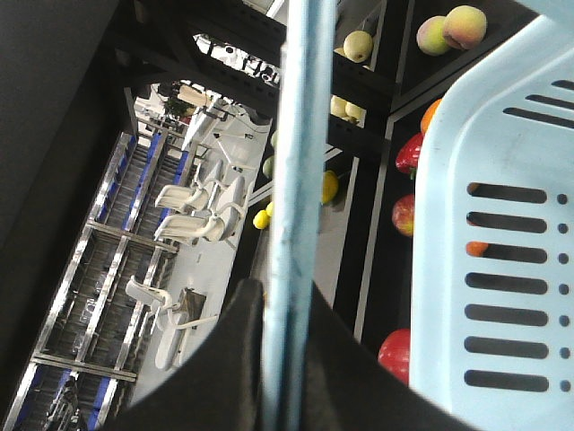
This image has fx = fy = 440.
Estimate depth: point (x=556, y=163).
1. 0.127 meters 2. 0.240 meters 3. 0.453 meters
2. 0.240 meters
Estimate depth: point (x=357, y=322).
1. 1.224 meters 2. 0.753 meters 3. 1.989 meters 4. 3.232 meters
2. 0.753 meters
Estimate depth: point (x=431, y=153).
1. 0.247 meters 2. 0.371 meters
1. 0.247 meters
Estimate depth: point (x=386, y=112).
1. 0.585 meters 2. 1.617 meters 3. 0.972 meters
3. 0.972 meters
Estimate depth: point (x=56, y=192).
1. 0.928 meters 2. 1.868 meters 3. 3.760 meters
1. 0.928 meters
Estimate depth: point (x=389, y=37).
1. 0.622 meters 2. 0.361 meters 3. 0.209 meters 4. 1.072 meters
4. 1.072 meters
